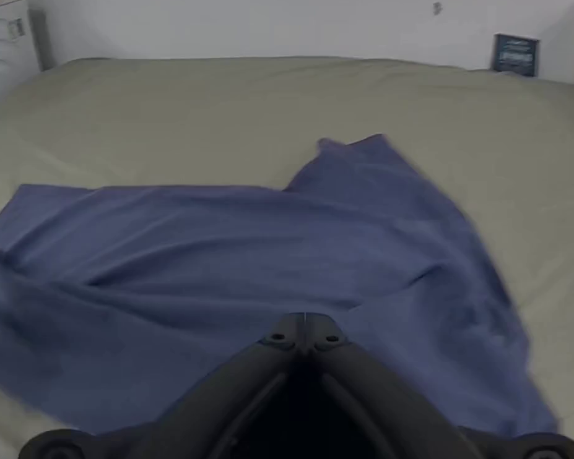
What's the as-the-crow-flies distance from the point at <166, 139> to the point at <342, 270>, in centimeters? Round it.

Around 40 centimeters, point to point.

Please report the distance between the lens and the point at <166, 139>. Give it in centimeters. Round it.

About 58 centimeters from the camera.

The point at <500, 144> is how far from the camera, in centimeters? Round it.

I'd estimate 53 centimeters.

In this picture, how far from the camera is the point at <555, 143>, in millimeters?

It's 524 millimeters away.

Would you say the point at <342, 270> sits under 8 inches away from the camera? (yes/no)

no

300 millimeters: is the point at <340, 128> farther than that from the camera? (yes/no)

yes

